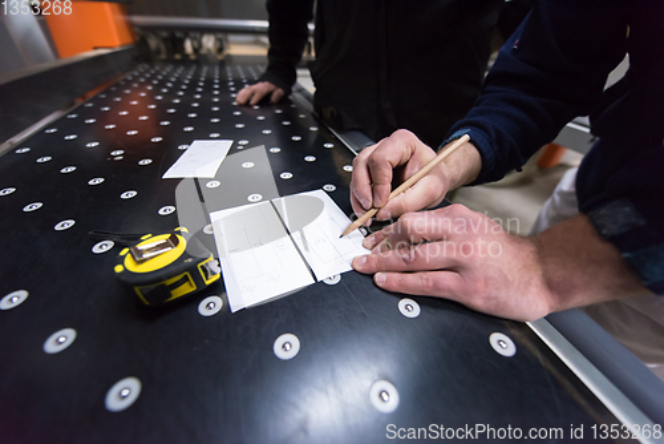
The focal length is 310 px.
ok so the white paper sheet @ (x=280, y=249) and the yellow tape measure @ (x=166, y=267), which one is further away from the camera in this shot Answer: The white paper sheet.
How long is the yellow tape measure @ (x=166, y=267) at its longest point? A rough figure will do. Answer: About 0.08 m.
